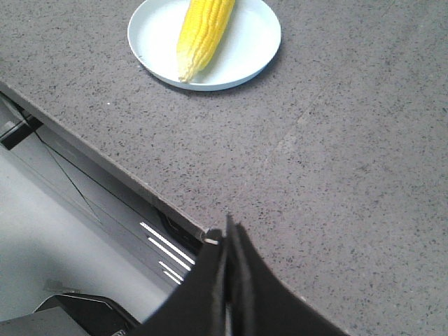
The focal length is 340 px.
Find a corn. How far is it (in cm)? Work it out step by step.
Position in the image: (206, 20)
Endpoints: (180, 31), (218, 44)
Apparent span = √((218 − 180)² + (44 − 31)²) = 40 px
Real span ≈ 4.3 cm
Depth = focal length × real span ÷ apparent span = 340 × 4.3 ÷ 40 = 36.5 cm
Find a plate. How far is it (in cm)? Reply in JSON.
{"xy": [249, 43], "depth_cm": 43.2}
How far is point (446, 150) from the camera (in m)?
0.363
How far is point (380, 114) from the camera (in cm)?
38.5
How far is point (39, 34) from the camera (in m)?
0.434
